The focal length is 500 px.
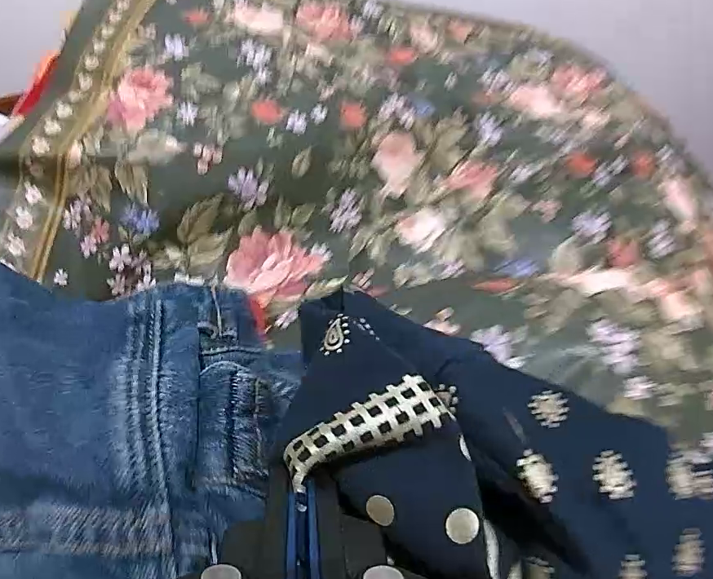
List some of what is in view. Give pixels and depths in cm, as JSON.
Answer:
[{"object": "floral bedspread", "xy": [383, 155], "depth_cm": 36.8}]

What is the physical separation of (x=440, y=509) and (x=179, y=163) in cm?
27.1

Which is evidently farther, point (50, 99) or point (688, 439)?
point (50, 99)

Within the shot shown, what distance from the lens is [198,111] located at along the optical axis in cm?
31.1

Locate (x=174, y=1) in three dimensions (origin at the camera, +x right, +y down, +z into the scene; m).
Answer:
(-0.145, -0.253, 0.359)

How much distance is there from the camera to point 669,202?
13.89 inches

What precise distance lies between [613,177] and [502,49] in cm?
22.6

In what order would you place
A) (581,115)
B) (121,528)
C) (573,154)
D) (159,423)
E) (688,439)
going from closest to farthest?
1. (121,528)
2. (159,423)
3. (688,439)
4. (573,154)
5. (581,115)

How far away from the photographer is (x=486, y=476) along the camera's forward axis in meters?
0.111

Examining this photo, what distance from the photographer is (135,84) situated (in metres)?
0.304

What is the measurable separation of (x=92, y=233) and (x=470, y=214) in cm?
25.7

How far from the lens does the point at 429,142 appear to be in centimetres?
38.8

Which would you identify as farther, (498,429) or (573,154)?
(573,154)

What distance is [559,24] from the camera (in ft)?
3.767

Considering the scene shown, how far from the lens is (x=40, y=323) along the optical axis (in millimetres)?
143

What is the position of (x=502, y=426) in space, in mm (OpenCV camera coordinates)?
(37, 33, 118)

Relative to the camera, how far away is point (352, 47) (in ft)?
1.356

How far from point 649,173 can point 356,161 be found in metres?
0.245
